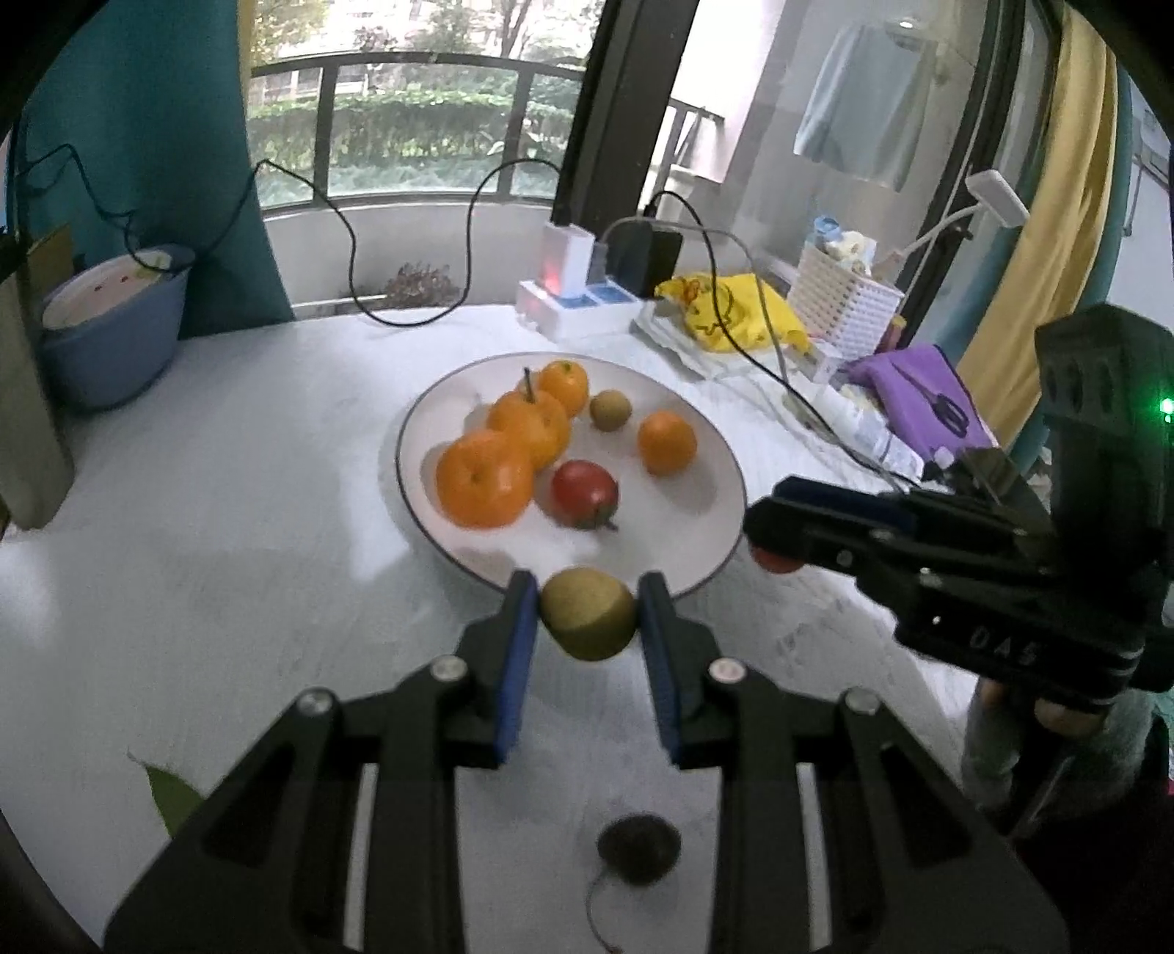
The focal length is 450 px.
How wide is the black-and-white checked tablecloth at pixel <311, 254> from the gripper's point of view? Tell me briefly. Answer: I can't answer that: there isn't a black-and-white checked tablecloth in the photo.
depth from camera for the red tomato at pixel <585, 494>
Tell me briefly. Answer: The red tomato at pixel <585, 494> sits about 20.2 cm away.
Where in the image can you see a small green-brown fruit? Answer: <611, 409>
